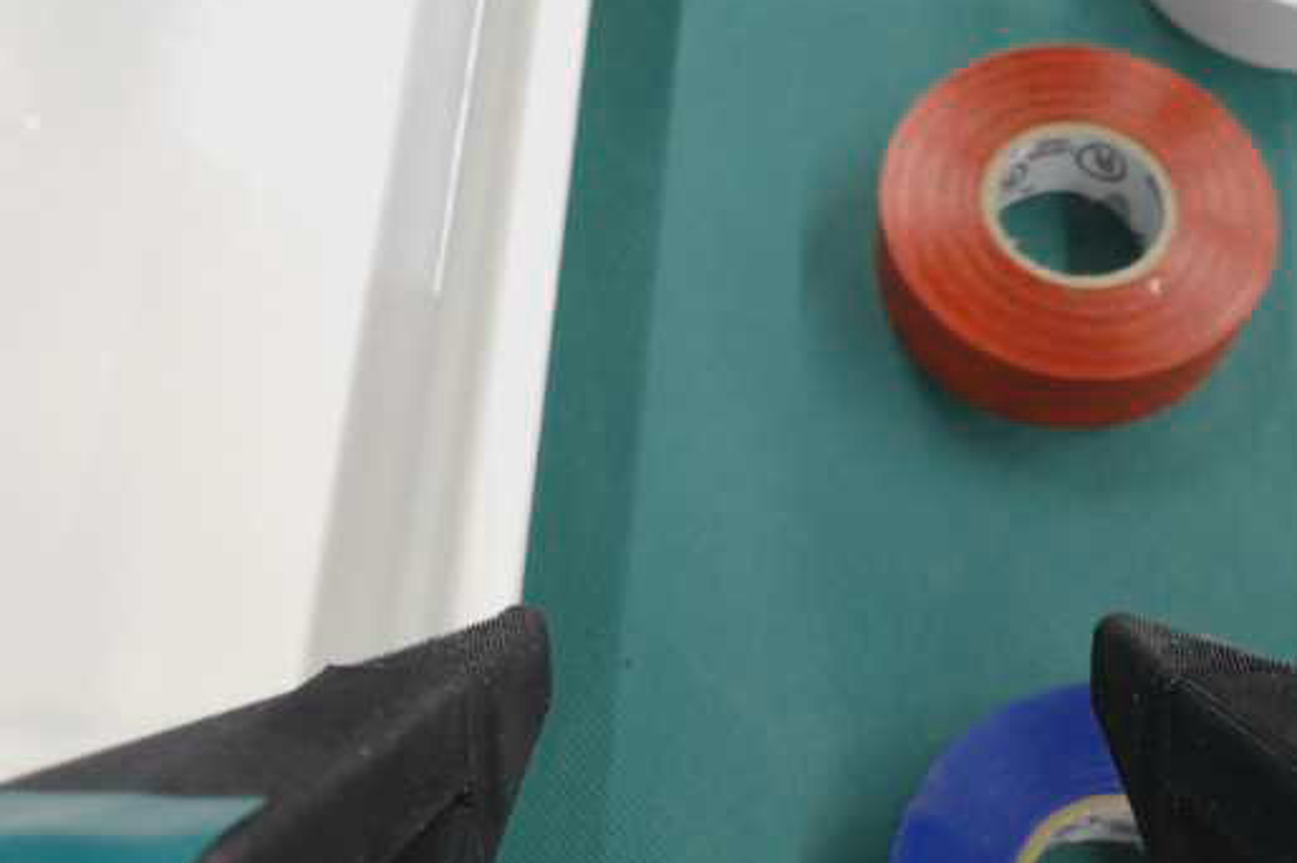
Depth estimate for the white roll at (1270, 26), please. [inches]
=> Approx. 12.7 inches
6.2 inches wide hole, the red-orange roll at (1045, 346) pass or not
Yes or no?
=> Yes
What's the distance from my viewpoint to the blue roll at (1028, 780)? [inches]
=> Approx. 10.0 inches
